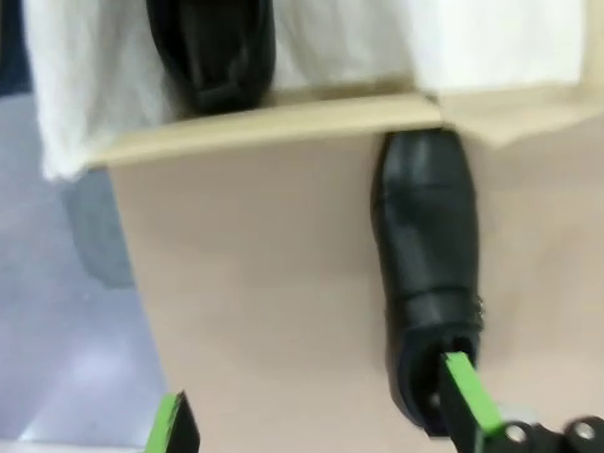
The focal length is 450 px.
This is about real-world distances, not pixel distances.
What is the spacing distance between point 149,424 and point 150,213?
146.0cm

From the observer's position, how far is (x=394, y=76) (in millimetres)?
313

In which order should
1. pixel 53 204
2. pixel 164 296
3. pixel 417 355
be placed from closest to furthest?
1. pixel 417 355
2. pixel 164 296
3. pixel 53 204

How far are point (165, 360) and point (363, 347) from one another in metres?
0.190

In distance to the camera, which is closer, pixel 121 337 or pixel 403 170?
pixel 403 170

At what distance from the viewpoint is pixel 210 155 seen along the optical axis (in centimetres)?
34.5

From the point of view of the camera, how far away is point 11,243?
1251 mm

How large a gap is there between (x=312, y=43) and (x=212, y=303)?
0.233 m

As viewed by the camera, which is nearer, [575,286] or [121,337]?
[575,286]

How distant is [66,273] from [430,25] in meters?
1.371

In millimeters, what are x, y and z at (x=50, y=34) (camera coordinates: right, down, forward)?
(-130, -103, 200)

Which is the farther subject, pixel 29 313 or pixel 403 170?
pixel 29 313

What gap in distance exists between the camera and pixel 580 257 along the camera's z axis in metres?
0.397

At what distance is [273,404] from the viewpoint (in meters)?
0.436

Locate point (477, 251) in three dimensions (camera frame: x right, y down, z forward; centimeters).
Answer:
(14.3, 1.9, 35.1)

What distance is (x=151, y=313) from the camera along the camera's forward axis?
39.2 centimetres

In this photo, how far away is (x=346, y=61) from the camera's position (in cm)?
32.0

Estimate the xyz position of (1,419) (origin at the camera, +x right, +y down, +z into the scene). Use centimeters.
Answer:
(-129.2, 81.3, 153.1)

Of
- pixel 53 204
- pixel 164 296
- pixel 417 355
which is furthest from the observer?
pixel 53 204

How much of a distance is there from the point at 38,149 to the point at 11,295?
0.534 metres

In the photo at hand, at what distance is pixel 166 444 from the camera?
98 millimetres

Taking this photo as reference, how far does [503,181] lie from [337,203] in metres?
0.147

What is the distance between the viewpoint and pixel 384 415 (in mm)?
450
